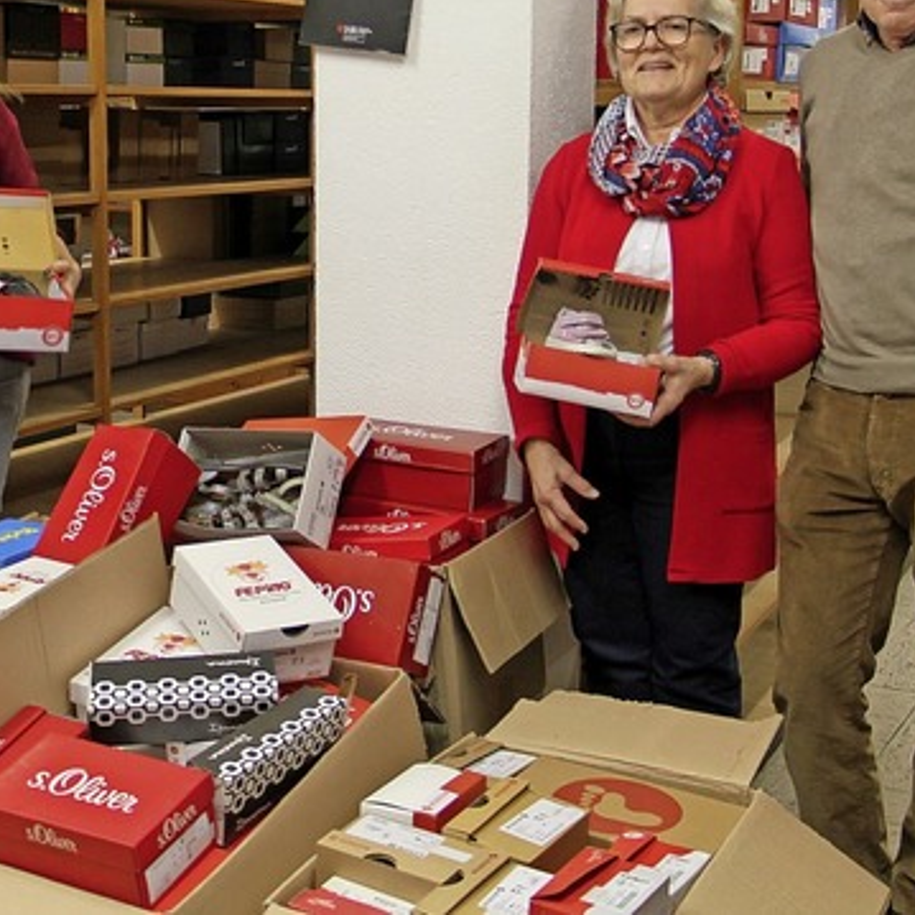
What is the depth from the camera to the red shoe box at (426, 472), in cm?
231.2
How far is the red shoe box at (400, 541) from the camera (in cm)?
216.8
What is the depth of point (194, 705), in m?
1.75
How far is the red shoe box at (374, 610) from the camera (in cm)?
200.2
